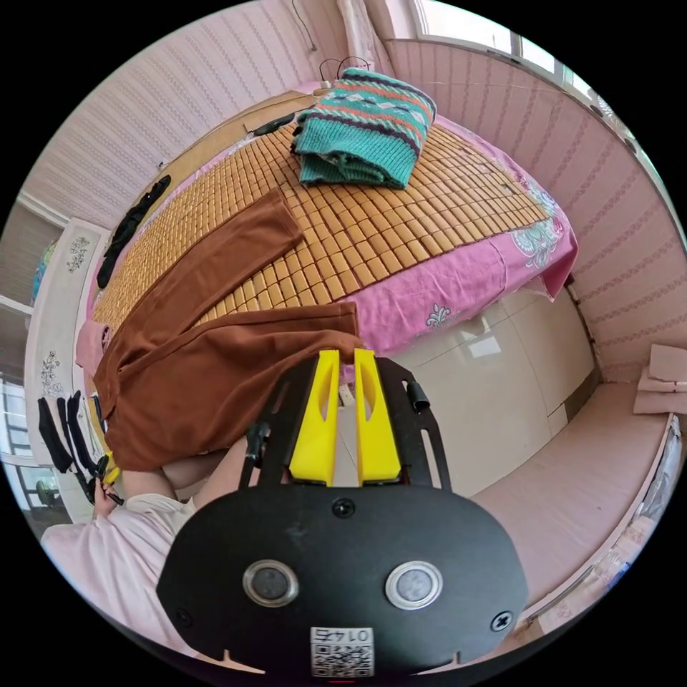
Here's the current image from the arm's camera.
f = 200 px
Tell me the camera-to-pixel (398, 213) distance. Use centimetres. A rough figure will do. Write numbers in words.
Twenty-seven centimetres.
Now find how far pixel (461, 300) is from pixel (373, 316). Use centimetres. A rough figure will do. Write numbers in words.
Fourteen centimetres.
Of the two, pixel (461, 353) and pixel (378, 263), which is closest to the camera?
Pixel (378, 263).
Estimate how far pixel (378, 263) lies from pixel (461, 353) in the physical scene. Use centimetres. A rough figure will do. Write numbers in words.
Fifty-six centimetres.
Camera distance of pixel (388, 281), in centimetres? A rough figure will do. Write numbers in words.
Twenty-six centimetres.
